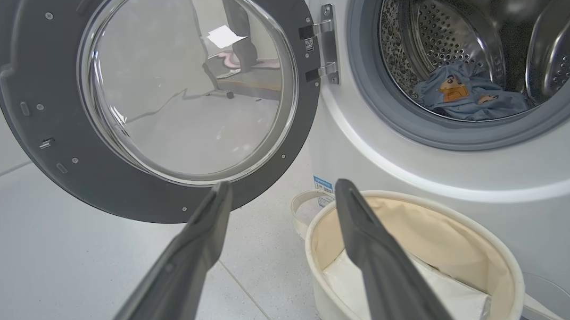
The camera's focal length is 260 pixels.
Q1. Report the depth value at the spot at (420, 117). (Unit: centimetres) Round it.
A1. About 46 centimeters from the camera.

Q2. Report the depth value at the spot at (155, 82). (Unit: centimetres) Round it.
A2. About 34 centimeters from the camera.

Q3. Report the depth value at the spot at (241, 110). (Unit: centimetres) Round it.
A3. About 42 centimeters from the camera.

Q4. Report the depth value at the spot at (60, 271). (Unit: centimetres) Round it.
A4. About 79 centimeters from the camera.

Q5. Report the depth value at the spot at (31, 83). (Unit: centimetres) Round it.
A5. About 28 centimeters from the camera.

Q6. Report the depth value at the spot at (493, 139). (Unit: centimetres) Round it.
A6. About 35 centimeters from the camera.

Q7. How much distance lies between the spot at (268, 15) and the spot at (241, 110), point to point in centimetres? Round it.
A7. Around 15 centimeters.

